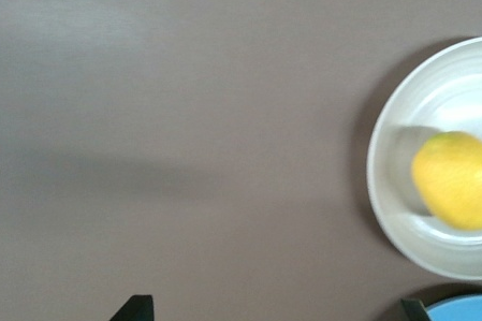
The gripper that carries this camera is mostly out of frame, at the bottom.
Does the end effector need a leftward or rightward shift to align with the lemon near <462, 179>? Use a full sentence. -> Aligning the TCP with the lemon near <462, 179> requires a shift to the right.
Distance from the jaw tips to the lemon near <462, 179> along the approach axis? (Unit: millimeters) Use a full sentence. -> Along where the gripper points, the separation between its tips and the lemon near <462, 179> is 131 mm.
